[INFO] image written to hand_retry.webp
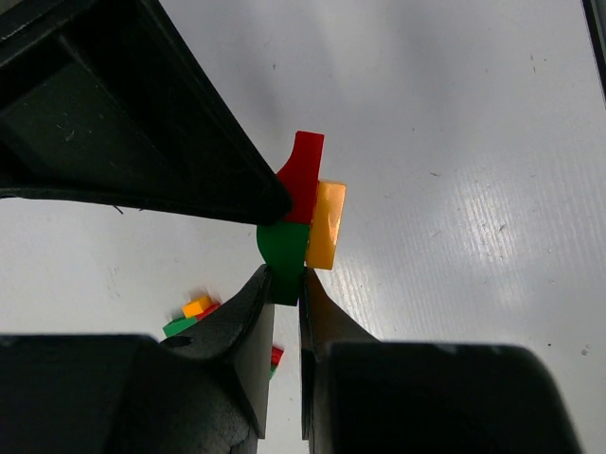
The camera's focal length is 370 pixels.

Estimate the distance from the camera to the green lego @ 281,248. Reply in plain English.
Approximately 0.133 m.

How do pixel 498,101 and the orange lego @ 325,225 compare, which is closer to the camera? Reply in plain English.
The orange lego @ 325,225 sits closer.

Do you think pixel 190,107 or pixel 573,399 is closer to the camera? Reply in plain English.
Should be pixel 190,107.

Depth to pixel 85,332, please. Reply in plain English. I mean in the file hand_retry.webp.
I'd say 0.329 m.

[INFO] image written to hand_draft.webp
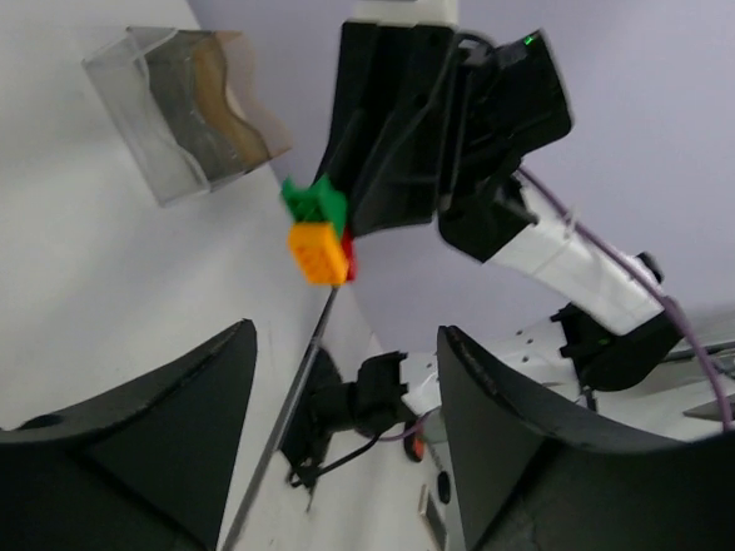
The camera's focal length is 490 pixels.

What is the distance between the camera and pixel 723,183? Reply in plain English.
It's 0.713 m away.

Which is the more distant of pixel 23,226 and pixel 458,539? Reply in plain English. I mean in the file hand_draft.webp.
Pixel 458,539, by depth.

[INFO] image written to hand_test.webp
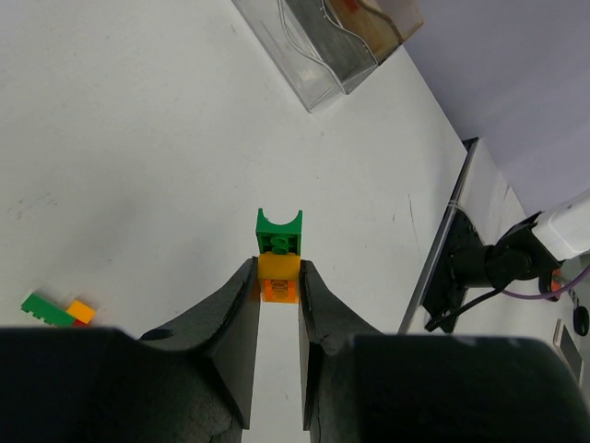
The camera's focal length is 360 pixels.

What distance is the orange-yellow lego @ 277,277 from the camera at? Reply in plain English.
About 0.120 m.

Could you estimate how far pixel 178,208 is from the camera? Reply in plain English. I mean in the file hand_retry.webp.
Around 0.114 m.

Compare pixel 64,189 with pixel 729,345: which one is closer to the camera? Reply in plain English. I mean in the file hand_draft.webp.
Should be pixel 64,189.

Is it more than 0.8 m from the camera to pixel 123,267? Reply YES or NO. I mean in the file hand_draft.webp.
NO

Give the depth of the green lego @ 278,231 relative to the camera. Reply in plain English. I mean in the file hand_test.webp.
Close to 0.122 m.

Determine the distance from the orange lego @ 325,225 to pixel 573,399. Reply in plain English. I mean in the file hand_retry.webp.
Around 0.256 m.

